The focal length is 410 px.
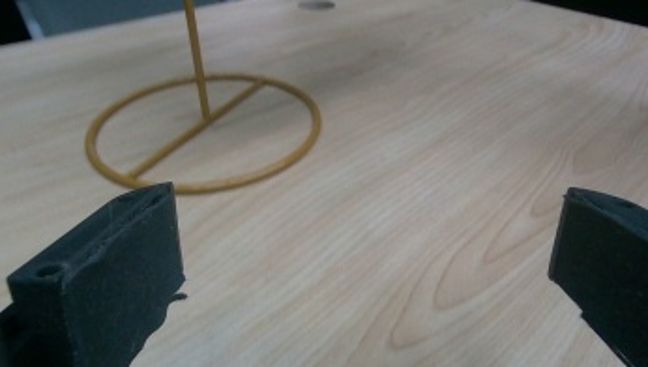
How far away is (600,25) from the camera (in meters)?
0.495

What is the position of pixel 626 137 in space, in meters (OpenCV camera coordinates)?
(0.215, -0.033, 0.285)

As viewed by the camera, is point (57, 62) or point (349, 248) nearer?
point (349, 248)

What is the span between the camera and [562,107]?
1.049 ft

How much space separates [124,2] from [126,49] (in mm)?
1402

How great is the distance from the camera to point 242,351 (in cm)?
15.7

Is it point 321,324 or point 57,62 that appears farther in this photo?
point 57,62

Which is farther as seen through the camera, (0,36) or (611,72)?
(0,36)

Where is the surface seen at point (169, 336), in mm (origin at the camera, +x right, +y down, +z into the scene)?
(-62, 61, 162)

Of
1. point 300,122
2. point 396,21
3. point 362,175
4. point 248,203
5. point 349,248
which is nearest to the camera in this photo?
point 349,248

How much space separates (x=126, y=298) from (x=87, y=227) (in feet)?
0.048

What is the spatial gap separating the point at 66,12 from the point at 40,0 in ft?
0.265

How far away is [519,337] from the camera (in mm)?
162

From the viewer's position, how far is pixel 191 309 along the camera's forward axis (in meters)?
0.172

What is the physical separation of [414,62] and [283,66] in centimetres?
12.5

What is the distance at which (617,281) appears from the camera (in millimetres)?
74

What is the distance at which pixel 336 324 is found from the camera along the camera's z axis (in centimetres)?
16.7

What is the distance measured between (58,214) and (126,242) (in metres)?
0.182

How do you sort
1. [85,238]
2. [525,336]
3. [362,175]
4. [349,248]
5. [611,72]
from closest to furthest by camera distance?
1. [85,238]
2. [525,336]
3. [349,248]
4. [362,175]
5. [611,72]

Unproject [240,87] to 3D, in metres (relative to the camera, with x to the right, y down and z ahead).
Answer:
(-0.070, -0.081, 0.342)

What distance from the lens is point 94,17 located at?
152.2 centimetres

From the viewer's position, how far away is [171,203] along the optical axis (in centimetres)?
8.7

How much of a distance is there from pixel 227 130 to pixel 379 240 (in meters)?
0.142
